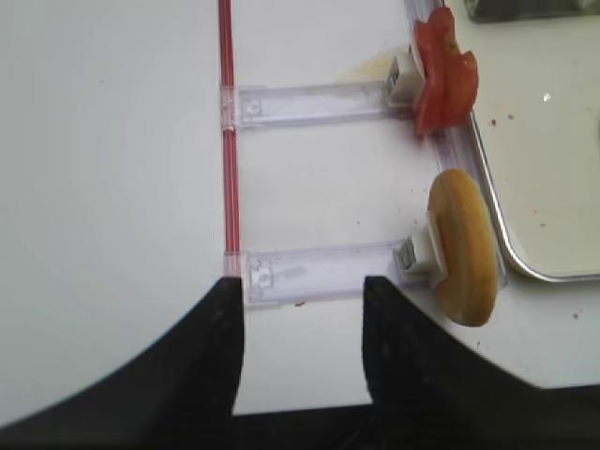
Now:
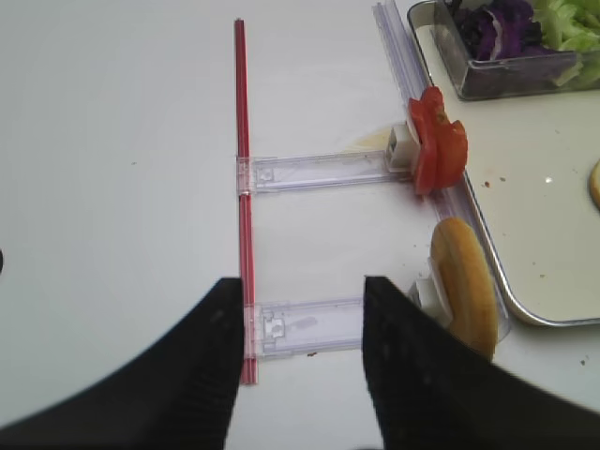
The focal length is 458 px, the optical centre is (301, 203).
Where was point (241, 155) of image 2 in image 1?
[225, 82]
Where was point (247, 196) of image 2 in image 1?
[233, 132]
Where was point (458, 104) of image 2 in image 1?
[469, 26]
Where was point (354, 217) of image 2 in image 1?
[348, 158]
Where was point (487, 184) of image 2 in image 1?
[493, 122]
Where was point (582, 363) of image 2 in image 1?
[575, 316]
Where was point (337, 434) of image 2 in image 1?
[324, 383]
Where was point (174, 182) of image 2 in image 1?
[151, 114]
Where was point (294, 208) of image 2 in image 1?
[284, 147]
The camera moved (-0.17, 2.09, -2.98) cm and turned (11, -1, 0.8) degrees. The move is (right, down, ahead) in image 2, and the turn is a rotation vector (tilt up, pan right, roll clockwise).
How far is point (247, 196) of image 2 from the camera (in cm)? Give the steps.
Match in image 1: (233, 132)
Lens distortion: small
With the camera's turn undone = (233, 132) rotated by (-11, 1, -0.8) degrees = (242, 221)
Parallax in y = 221 − 196 = 25 px
Pixels from centre = 221 − 203 = 18 px
Depth = (focal length × move down − pixels from centre × move ahead) ÷ parallax = (458 × 2.09 − 18 × (-2.98)) ÷ 25 = (957.22 − (-53.64)) ÷ 25 = 1010.86 ÷ 25 = 40.4 cm
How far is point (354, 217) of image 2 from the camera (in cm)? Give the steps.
Match in image 1: (348, 158)
Lens distortion: small
With the camera's turn undone = (348, 158) rotated by (-11, 1, -0.8) degrees = (356, 245)
Parallax in y = 245 − 217 = 28 px
Pixels from centre = 245 − 203 = 42 px
Depth = (focal length × move down − pixels from centre × move ahead) ÷ parallax = (458 × 2.09 − 42 × (-2.98)) ÷ 28 = (957.22 − (-125.16)) ÷ 28 = 1082.38 ÷ 28 = 38.7 cm
